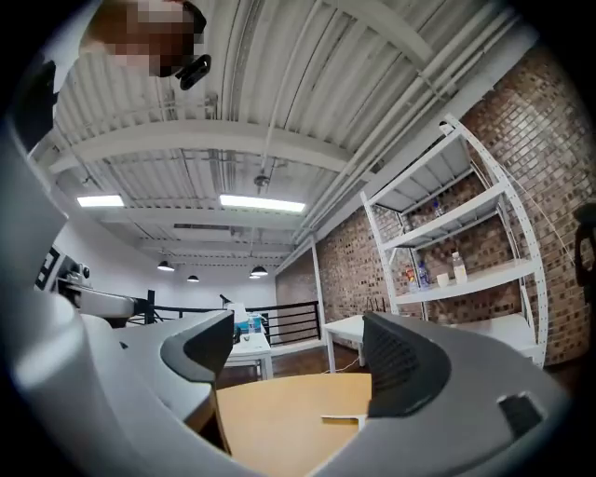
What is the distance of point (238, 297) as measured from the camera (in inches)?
207.45

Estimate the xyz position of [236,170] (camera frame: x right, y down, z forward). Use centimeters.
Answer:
(-102.1, -108.2, 203.9)

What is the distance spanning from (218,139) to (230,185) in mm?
1190

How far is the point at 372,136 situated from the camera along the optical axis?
1338 mm

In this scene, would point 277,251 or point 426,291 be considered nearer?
point 426,291

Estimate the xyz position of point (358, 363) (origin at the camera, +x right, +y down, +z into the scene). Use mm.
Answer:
(987, 2081, 1751)

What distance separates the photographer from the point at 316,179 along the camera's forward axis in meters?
2.489

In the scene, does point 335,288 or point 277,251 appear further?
point 277,251

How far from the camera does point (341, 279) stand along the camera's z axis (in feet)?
9.017

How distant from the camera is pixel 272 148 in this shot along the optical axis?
1.475 m

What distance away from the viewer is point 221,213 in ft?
9.331

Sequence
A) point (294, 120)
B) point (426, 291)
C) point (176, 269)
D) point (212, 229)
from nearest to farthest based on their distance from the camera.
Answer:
1. point (426, 291)
2. point (294, 120)
3. point (212, 229)
4. point (176, 269)

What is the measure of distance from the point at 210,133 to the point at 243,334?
2157 millimetres

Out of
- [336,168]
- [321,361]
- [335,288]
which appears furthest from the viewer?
[335,288]

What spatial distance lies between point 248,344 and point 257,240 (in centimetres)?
366.7

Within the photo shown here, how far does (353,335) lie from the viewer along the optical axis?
45.08 inches

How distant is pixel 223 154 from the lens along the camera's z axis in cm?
169.9

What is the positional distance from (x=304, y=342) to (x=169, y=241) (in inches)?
196.05

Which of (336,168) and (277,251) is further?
(277,251)

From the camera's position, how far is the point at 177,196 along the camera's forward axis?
220.4cm

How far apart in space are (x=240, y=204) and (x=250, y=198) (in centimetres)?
19.6

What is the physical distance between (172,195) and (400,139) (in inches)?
156.24

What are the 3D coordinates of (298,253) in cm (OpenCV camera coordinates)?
(-2.5, 57.2, 495.0)
